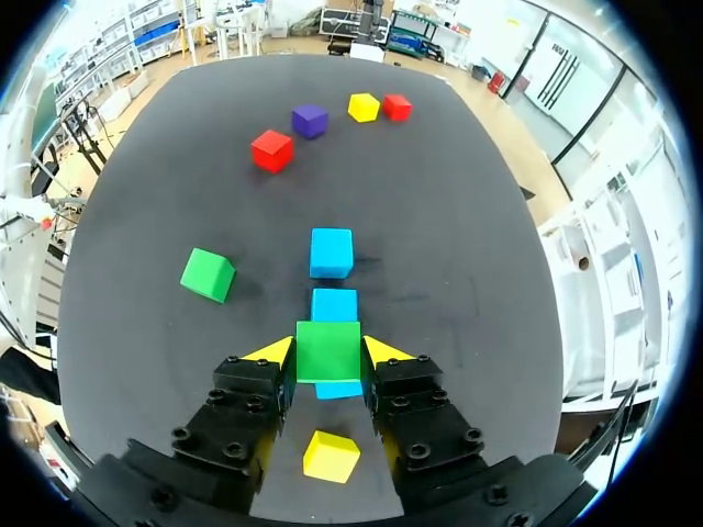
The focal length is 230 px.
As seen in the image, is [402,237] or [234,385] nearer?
[234,385]

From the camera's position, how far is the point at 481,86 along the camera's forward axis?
2593 mm

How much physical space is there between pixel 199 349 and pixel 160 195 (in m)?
0.171

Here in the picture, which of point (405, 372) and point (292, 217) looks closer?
point (405, 372)

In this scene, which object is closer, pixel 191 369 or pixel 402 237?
pixel 191 369

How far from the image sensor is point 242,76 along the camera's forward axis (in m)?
0.311

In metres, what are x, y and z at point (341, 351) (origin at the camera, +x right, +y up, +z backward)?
(0.002, -0.044, -0.101)

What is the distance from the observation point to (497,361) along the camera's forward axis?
0.176 metres

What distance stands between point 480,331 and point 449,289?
0.183ft

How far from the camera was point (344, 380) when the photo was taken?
0.094m

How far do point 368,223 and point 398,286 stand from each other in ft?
0.211

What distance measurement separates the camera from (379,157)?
25.3cm

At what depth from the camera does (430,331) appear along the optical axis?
0.182 meters

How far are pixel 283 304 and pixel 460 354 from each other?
0.163 meters

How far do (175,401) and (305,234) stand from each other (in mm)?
190

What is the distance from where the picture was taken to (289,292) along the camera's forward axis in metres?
0.180

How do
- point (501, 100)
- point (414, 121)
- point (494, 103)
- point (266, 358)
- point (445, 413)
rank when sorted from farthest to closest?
1. point (501, 100)
2. point (494, 103)
3. point (414, 121)
4. point (266, 358)
5. point (445, 413)

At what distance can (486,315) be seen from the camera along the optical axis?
0.194m

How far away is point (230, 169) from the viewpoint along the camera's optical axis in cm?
22.0

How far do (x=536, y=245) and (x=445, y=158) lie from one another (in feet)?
0.616

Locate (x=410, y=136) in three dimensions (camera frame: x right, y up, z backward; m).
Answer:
(0.102, 0.166, -0.281)

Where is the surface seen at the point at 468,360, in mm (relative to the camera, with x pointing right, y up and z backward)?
(123, -98, -175)

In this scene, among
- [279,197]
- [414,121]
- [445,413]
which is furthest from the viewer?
[414,121]
